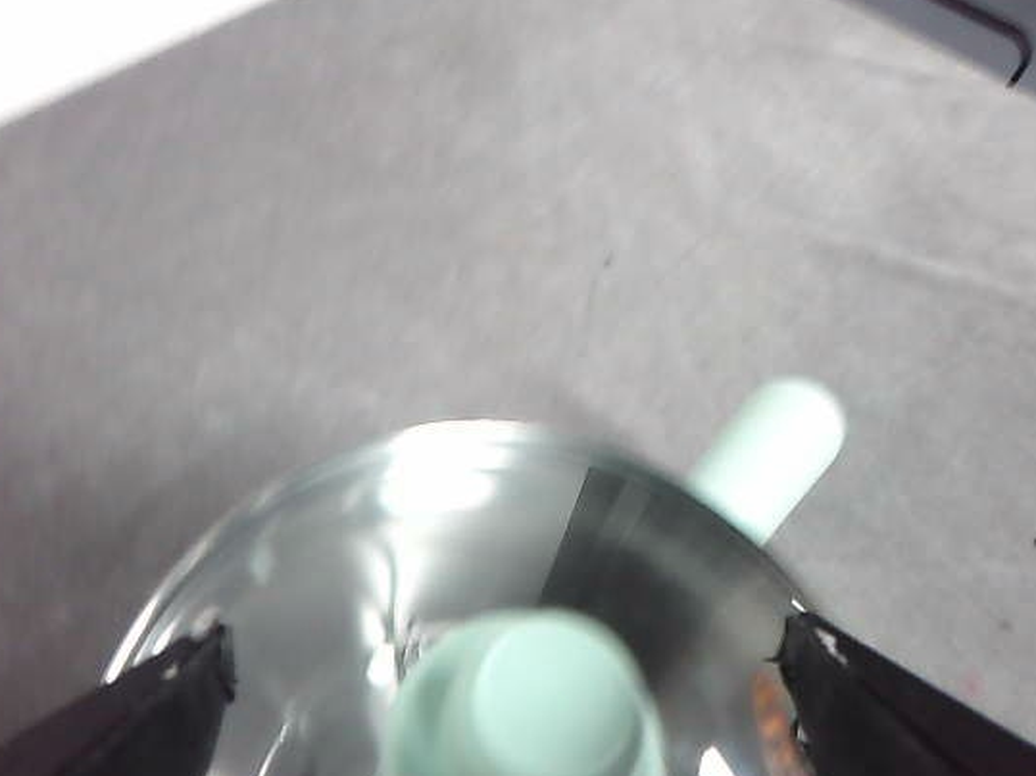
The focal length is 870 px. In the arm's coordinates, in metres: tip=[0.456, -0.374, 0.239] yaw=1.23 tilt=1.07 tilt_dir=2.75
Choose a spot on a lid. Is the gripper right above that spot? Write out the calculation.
Lid: pixel (345, 577)
Spot straight below the gripper: (509, 690)
Gap right in the picture: about -0.033 m
Gap up in the picture: about 0.045 m
Picture right, in the arm's axes = (cos(yaw), sin(yaw)) = (cos(1.23), sin(1.23)) = (0.334, 0.942)
Picture up, in the arm's axes = (-sin(yaw), cos(yaw)) = (-0.942, 0.334)
Move = gap right * picture right + gap up * picture up = -0.033 * (0.334, 0.942) + 0.045 * (-0.942, 0.334) = (-0.053, -0.016) m
New position = tip + move = (0.456, -0.374) + (-0.053, -0.016) = (0.403, -0.390) m
Length of the move = sqrt((-0.053)^2 + (-0.016)^2) = 0.055 m
Lined up (within 0.02 m)? 0.055 >= 0.02, so no
